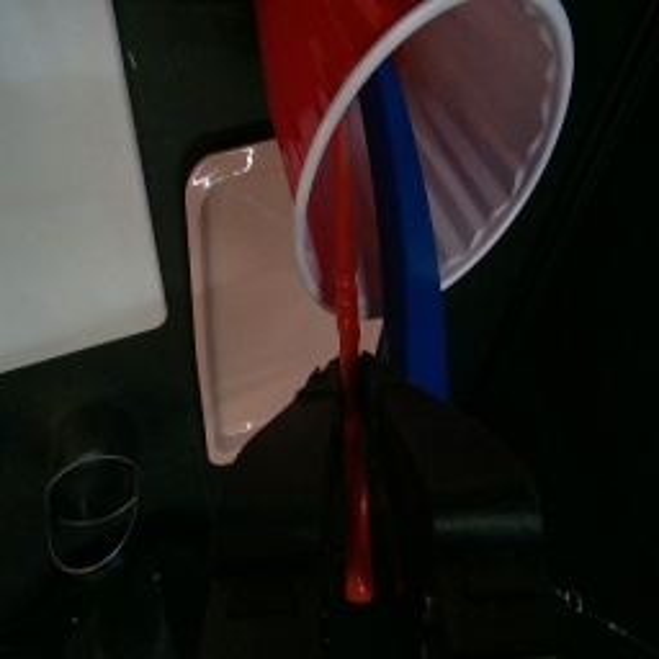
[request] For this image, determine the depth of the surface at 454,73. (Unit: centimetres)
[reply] Approximately 16.4 cm
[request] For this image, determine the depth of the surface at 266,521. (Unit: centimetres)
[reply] Approximately 7.0 cm
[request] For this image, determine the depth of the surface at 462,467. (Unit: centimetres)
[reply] Approximately 7.7 cm
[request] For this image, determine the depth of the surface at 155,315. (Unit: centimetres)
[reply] Approximately 24.8 cm
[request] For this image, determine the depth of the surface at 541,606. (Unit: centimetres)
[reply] Approximately 6.6 cm
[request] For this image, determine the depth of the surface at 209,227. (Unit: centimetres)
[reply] Approximately 23.2 cm
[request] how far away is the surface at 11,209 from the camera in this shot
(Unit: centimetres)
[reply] Approximately 18.4 cm
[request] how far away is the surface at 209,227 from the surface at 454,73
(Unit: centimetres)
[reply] Approximately 14.3 cm
